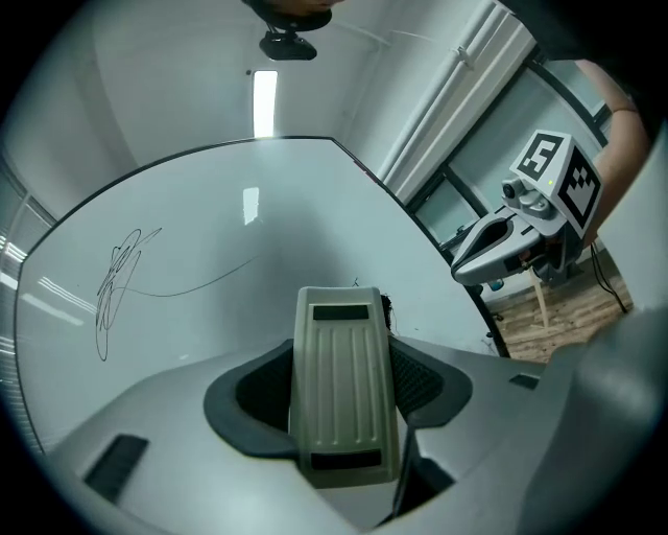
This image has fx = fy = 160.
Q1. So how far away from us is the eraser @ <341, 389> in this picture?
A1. 0.07 m

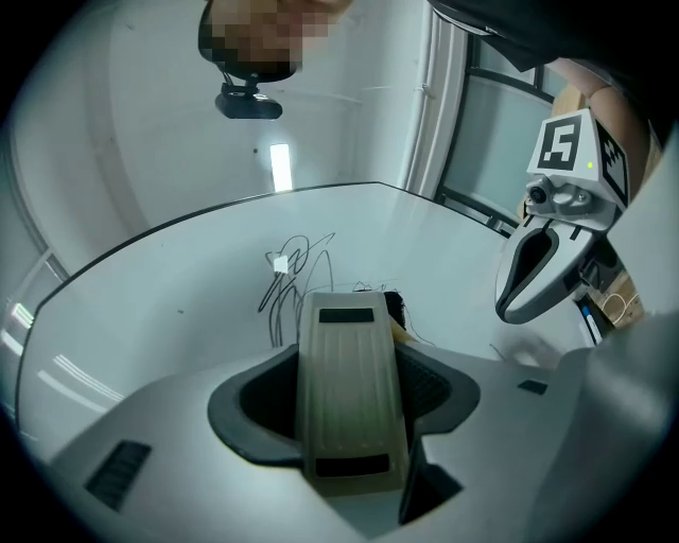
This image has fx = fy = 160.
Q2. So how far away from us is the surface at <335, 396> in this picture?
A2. 0.06 m

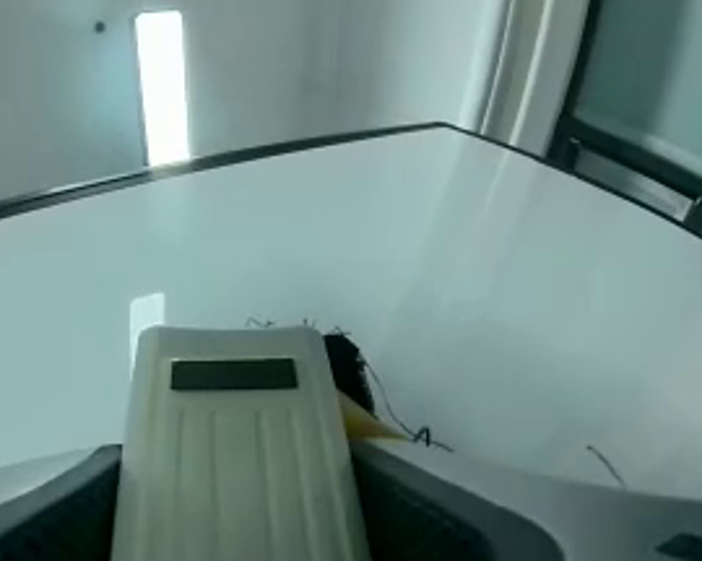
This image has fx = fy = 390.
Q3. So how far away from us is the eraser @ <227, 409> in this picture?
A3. 0.10 m

